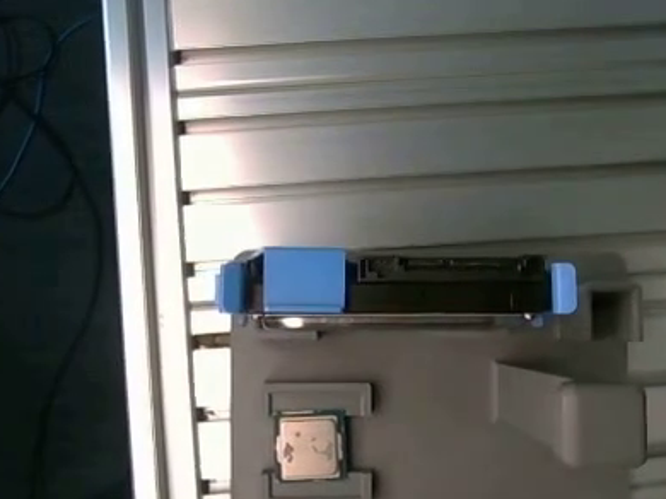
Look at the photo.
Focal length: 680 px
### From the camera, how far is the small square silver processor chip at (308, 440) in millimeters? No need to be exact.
351 mm

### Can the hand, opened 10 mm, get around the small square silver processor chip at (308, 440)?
Nope

